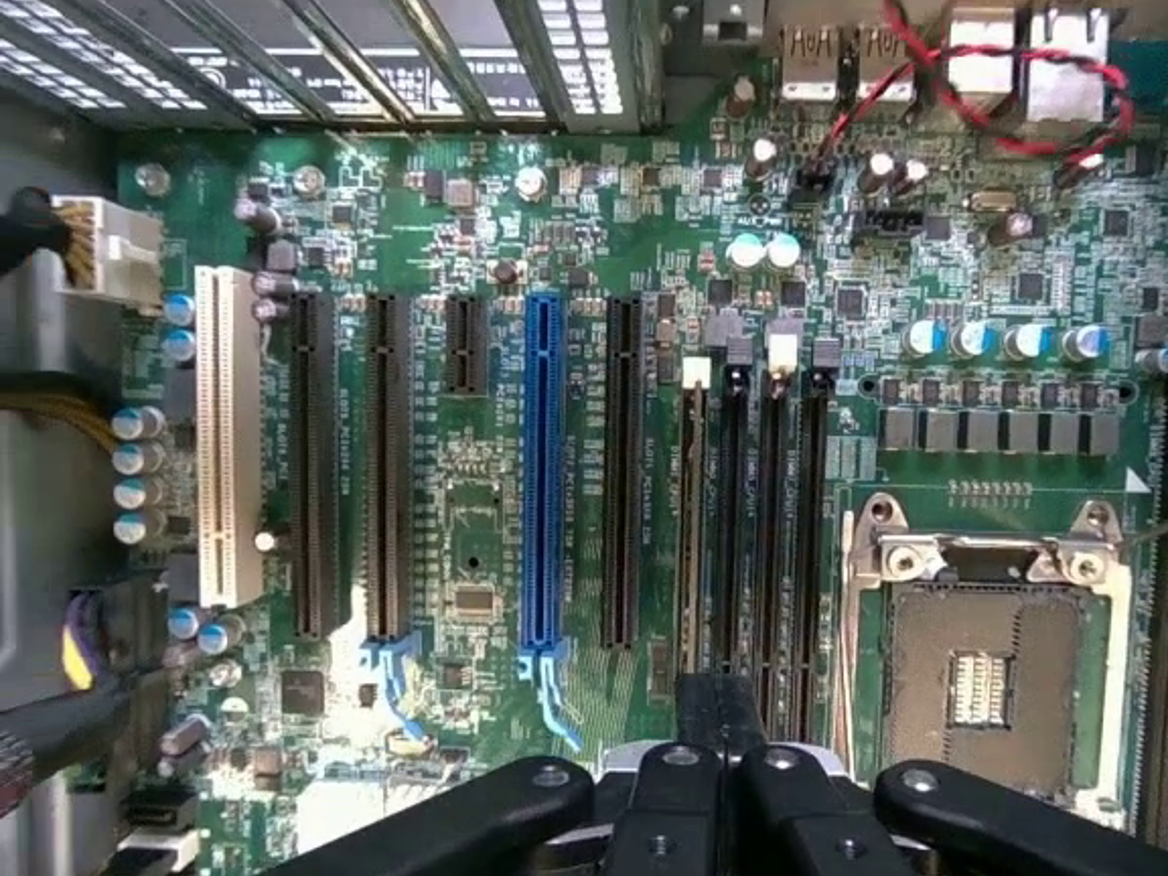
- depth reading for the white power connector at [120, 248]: 0.188 m
